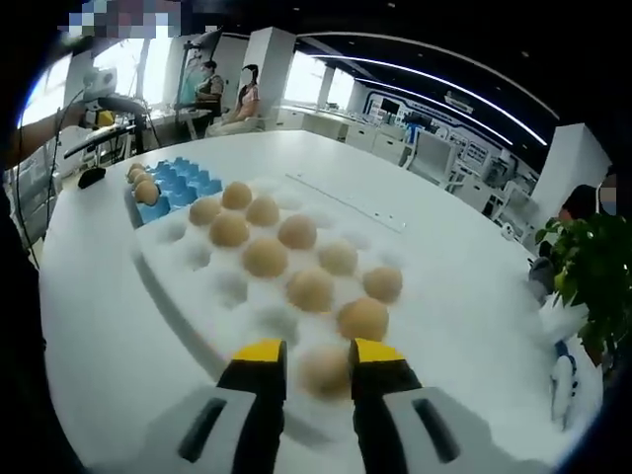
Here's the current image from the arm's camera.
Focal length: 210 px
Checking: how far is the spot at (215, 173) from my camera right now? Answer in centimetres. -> around 39.1 centimetres
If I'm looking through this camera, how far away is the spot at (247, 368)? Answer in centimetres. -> around 7.4 centimetres
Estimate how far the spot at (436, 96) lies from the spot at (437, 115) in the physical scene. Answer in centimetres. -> around 79.6 centimetres
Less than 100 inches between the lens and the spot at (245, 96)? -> yes
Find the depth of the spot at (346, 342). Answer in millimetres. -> around 140 millimetres
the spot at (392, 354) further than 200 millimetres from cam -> no
